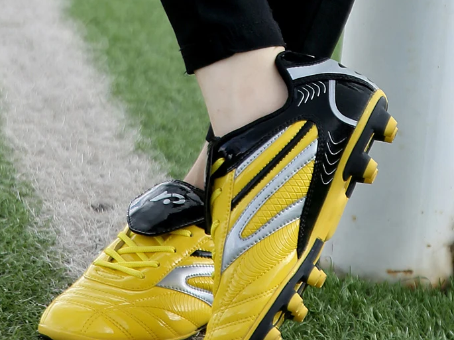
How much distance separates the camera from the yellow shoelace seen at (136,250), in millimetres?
939 millimetres
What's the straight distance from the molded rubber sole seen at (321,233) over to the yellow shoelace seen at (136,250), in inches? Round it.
6 inches
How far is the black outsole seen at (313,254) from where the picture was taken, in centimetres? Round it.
87 centimetres
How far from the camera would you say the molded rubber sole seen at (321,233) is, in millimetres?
873 millimetres
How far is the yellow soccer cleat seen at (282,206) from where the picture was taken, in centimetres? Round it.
86 centimetres
